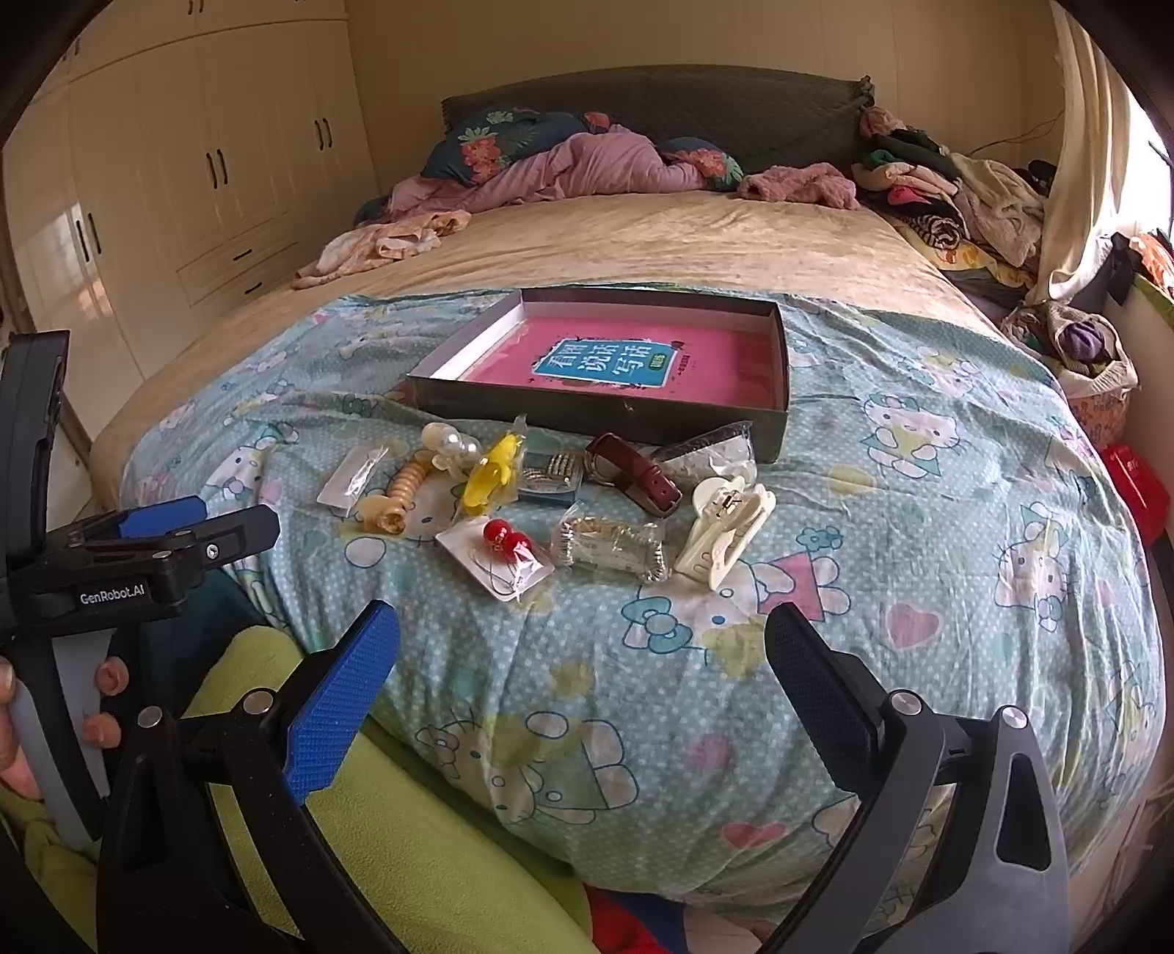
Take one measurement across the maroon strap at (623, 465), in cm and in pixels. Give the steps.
Actual size: about 6.7 cm
Edges: (592, 441), (676, 507)
Size in the image = sqrt((676 - 592)^2 + (507 - 441)^2) = 107 px
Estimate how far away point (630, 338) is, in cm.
44.7
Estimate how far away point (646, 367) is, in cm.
39.2
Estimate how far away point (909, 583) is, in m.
0.204
